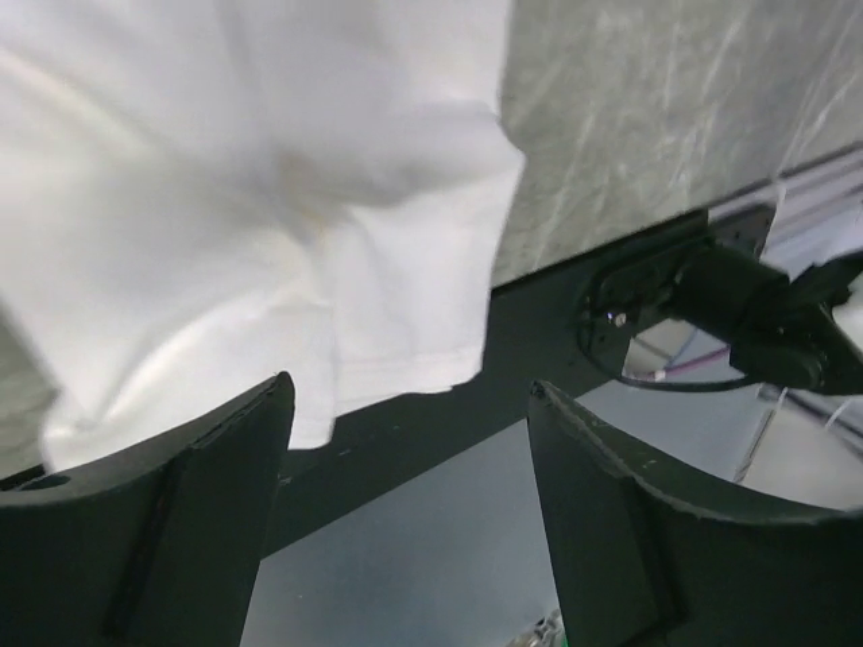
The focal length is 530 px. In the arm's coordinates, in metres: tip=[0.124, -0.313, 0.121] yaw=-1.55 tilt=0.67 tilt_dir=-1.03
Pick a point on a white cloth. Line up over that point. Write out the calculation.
White cloth: pixel (252, 189)
Where the gripper would land: (273, 252)
Offset right in the picture ≈ -0.004 m
Offset up in the picture ≈ 0.029 m
Picture right, in the arm's axes = (cos(yaw), sin(yaw)) = (cos(-1.55), sin(-1.55)) = (0.021, -1.000)
Picture up, in the arm's axes = (-sin(yaw), cos(yaw)) = (1.000, 0.021)
Move = offset right · picture right + offset up · picture up = -0.004 · (0.021, -1.000) + 0.029 · (1.000, 0.021) = (0.029, 0.005) m
Target = tip + move = (0.124, -0.313) + (0.029, 0.005) = (0.153, -0.308) m
Distance to move = √(0.029² + 0.005²) = 0.029 m
Lined up already (within 0.02 m)? 0.029 ≥ 0.02, so no
